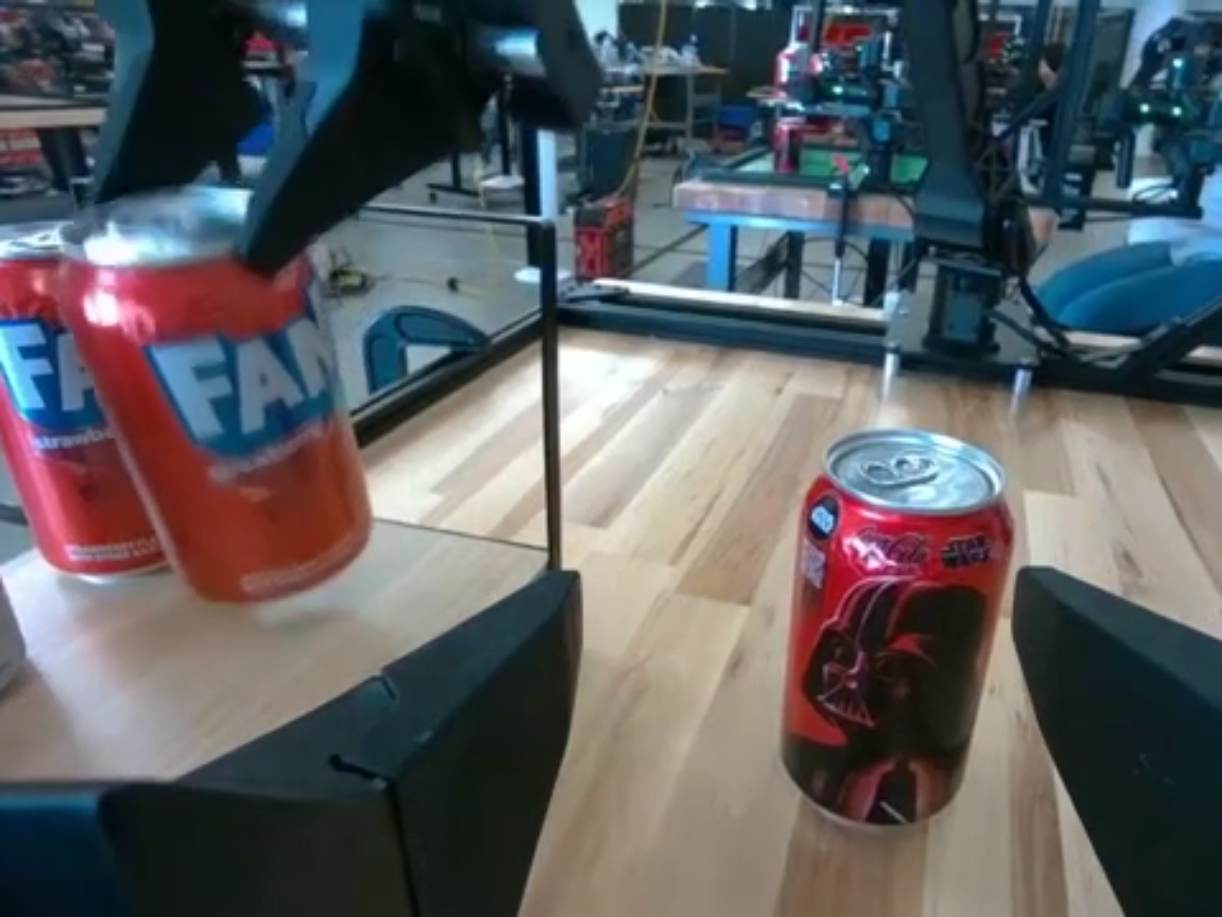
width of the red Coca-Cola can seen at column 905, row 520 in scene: 6 cm
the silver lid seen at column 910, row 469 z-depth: 25 cm
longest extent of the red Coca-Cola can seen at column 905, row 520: 13 cm
